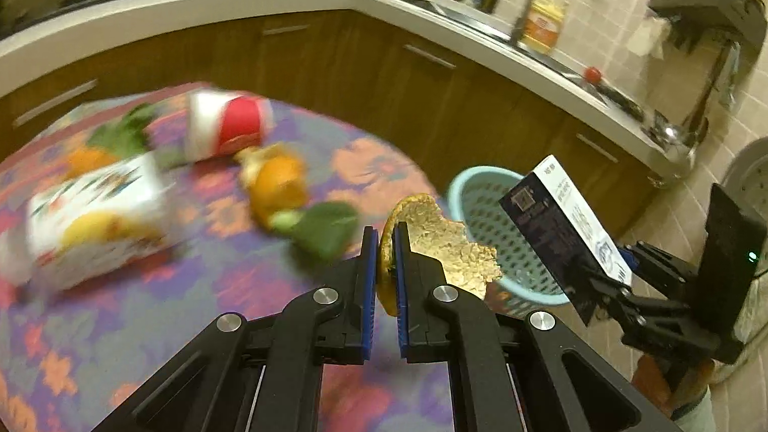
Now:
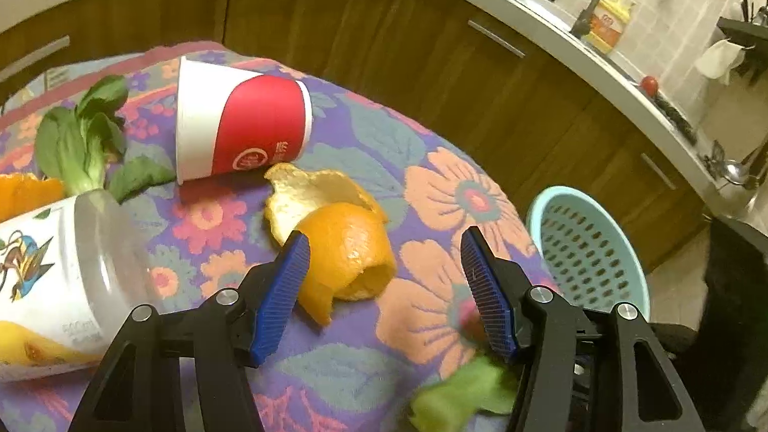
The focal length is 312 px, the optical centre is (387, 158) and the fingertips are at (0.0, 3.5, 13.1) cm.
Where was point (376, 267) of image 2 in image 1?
[292, 184]
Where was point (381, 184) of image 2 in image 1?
[314, 159]
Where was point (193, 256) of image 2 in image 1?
[202, 201]
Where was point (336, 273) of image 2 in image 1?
[271, 194]
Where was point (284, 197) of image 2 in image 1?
[254, 162]
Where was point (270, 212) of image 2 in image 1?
[246, 171]
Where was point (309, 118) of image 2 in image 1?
[268, 118]
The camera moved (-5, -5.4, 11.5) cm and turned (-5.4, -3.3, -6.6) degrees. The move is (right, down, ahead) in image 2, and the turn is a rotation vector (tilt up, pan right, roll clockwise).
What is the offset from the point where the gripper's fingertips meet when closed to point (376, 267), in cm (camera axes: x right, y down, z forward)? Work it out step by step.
In image 1: (292, 184)
Lens distortion: small
Corrected for the turn = (292, 184) rotated by (5.4, 3.3, 6.6) degrees = (311, 145)
Parallax in y = 145 - 267 = -122 px
Pixels from centre = 145 - 158 = -13 px
Depth = (focal length * move down - pixels from centre * move ahead) / parallax = (312 * (-5.4) - (-13) * 11.5) / (-122) = (-1684.8 - (-149.5)) / (-122) = -1535.3 / (-122) = 12.6 cm
Right of the camera ~ -0.4 cm
Down from the camera ~ 4.6 cm
From the fingertips = (right, down, depth) - fingertips = (-0.4, 4.6, 12.6) - (0.0, 3.5, 13.1) = (-0.4, 1.1, -0.5) cm
If I closed now, would that point be between the fingertips? yes
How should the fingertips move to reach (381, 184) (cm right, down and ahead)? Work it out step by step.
In image 1: (314, 159)
Lens distortion: small
Corrected for the turn = (314, 159) rotated by (5.4, 3.3, 6.6) degrees = (334, 122)
Parallax in y = 122 - 184 = -62 px
Pixels from centre = 122 - 158 = -36 px
Depth = (focal length * move down - pixels from centre * move ahead) / parallax = (312 * (-5.4) - (-36) * 11.5) / (-62) = (-1684.8 - (-414)) / (-62) = -1270.8 / (-62) = 20.5 cm
Right of the camera = (x - centre x) * depth / focal length = (381 - 387) * 20.5 / 312 = -0.4 cm
Down from the camera = (y - centre y) * depth / focal length = (184 - 158) * 20.5 / 312 = 1.7 cm
From the fingertips = (right, down, depth) - fingertips = (-0.4, 1.7, 20.5) - (0.0, 3.5, 13.1) = (-0.4, -1.8, 7.4) cm
If I closed now, would that point be between the fingertips? no
